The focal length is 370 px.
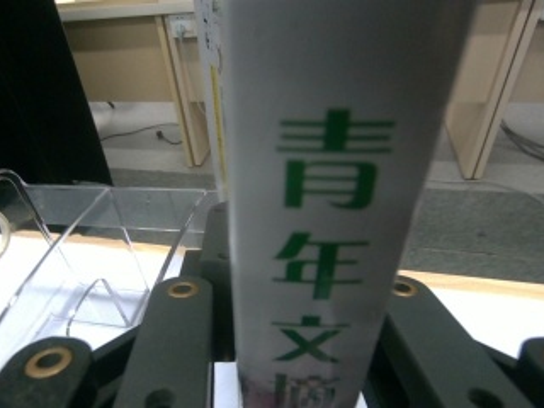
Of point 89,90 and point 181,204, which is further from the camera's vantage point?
point 89,90

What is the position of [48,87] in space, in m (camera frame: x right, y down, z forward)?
(-0.752, -0.392, 1.173)

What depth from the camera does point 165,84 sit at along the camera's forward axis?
1.531m

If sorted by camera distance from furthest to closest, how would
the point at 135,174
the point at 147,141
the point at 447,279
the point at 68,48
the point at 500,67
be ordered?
the point at 147,141, the point at 135,174, the point at 500,67, the point at 68,48, the point at 447,279

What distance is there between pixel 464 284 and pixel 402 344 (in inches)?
12.87

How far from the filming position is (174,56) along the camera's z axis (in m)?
1.439

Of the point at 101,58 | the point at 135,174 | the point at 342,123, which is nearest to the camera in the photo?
the point at 342,123

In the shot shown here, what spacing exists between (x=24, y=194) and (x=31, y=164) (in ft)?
4.302

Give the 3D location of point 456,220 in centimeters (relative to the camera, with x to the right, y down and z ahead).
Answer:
(66.3, 5.9, 140.5)

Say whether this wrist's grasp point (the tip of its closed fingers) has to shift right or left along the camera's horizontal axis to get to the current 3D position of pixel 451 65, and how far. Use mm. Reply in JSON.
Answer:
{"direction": "right", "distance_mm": 19}

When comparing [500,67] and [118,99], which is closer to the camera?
[500,67]

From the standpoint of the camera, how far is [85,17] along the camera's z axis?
138.0 cm

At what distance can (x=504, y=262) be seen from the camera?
1.237 meters

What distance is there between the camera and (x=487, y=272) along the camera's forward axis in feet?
3.960

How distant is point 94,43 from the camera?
1458 mm

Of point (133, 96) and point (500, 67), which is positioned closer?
point (500, 67)

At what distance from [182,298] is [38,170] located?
61.60 inches

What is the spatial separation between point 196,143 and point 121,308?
1.472 meters

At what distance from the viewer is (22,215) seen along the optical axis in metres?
0.274

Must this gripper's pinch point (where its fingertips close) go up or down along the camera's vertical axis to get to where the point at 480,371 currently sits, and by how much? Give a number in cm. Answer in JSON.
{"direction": "down", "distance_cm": 1.8}

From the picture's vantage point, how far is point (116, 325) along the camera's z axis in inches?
12.39

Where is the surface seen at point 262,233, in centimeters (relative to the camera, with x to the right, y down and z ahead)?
(-0.1, 0.4, 4.7)

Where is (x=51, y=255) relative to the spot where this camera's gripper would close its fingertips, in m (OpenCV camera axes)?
(-0.143, 0.027, 0.117)

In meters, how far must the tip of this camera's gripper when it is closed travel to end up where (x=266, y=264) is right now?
0.063

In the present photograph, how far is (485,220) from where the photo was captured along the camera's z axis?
4.589 feet

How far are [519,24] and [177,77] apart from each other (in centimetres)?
118.1

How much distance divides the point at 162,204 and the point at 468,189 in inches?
60.26
